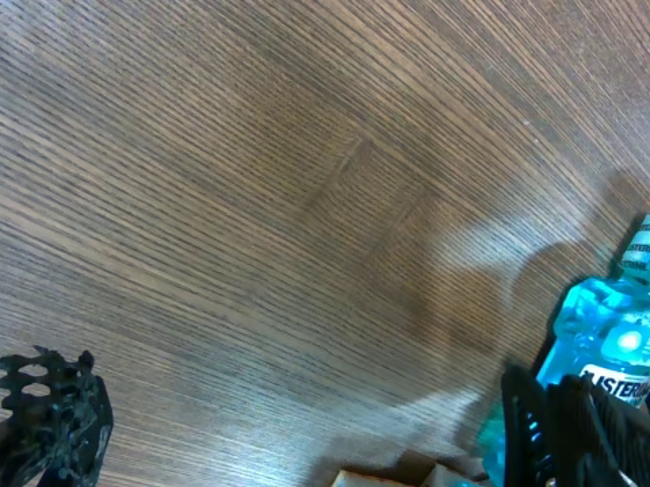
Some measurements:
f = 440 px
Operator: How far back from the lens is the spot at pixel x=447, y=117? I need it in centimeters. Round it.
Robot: Approximately 18 centimeters
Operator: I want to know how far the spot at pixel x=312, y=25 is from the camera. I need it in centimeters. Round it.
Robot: Approximately 15 centimeters
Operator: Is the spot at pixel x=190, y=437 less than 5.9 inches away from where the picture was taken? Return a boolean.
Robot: False
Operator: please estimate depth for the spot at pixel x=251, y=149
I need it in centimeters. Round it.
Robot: Approximately 16 centimeters
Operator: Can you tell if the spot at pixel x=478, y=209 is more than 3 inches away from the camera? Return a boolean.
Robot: True
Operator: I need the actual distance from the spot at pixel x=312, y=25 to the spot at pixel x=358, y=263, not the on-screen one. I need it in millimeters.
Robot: Approximately 95 millimeters
